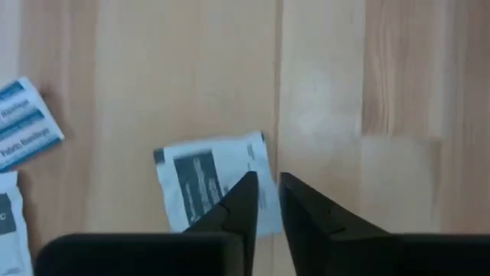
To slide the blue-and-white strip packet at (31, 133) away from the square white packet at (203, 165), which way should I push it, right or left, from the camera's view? left
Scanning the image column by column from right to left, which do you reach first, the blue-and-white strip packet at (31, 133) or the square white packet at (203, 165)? the square white packet
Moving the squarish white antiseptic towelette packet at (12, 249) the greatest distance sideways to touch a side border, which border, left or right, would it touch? right
